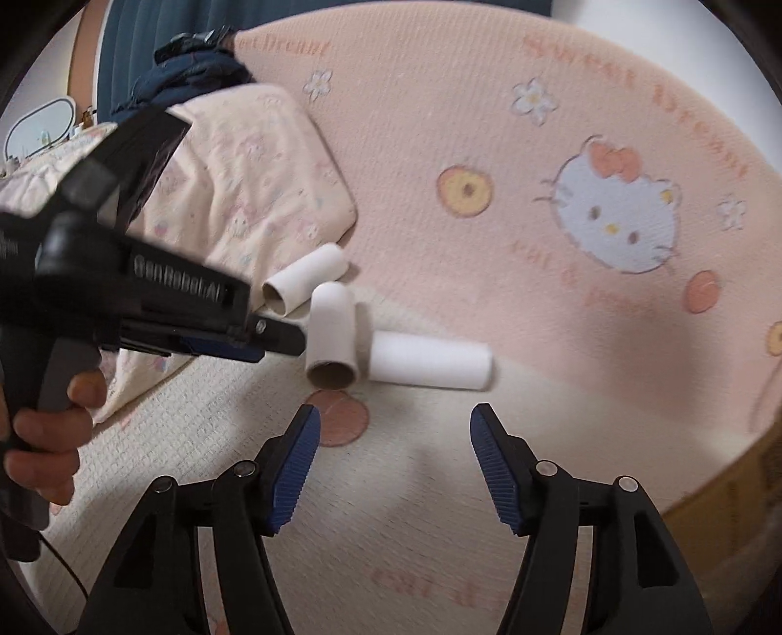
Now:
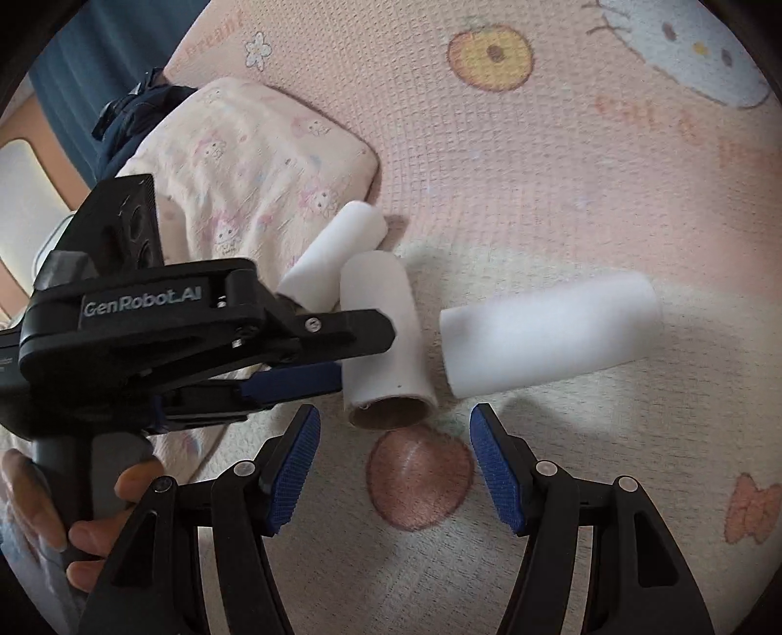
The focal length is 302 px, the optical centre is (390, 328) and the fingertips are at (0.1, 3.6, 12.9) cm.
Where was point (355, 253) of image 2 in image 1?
[325, 279]
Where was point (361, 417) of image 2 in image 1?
[311, 373]
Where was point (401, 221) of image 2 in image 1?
[356, 269]
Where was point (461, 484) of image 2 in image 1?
[361, 427]
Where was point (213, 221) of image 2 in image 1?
[235, 207]
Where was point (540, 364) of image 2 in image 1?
[417, 375]
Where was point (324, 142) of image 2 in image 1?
[329, 190]
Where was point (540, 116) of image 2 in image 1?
[473, 240]
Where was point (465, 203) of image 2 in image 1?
[401, 275]
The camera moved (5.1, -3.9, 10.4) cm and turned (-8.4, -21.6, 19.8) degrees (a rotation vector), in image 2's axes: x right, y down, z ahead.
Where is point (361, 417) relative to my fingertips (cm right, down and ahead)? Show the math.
Match in image 1: (311, 373)
Lens distortion: small
Corrected for the turn = (311, 373) rotated by (8.4, 21.6, -19.8) degrees = (437, 332)
Shift in y = 332 − 417 = -85 px
Pixels from centre = 332 − 328 = 4 px
Depth = (focal length × move down − pixels from centre × move ahead) ÷ shift = (302 × (-3.9) − 4 × 10.4) ÷ (-85) = (-1177.8 − 41.6) ÷ (-85) = -1219.4 ÷ (-85) = 14.3 cm
Right of the camera ≈ -1.4 cm
Down from the camera ≈ 4.4 cm
Offset = (right, down, depth) − fingertips = (-1.4, 4.4, 14.3) − (0.1, 3.6, 12.9) = (-1.5, 0.8, 1.4) cm
Between the fingers? maybe
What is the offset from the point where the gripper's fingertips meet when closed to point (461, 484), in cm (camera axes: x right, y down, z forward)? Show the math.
Match in image 1: (361, 427)
Lens distortion: too large to triangulate
Depth ≈ 12.0 cm
Right of the camera ≈ 3.2 cm
Down from the camera ≈ 7.0 cm
Offset = (right, down, depth) − fingertips = (3.2, 7.0, 12.0) − (0.1, 3.6, 12.9) = (3.1, 3.4, -0.9) cm
Between the fingers? no
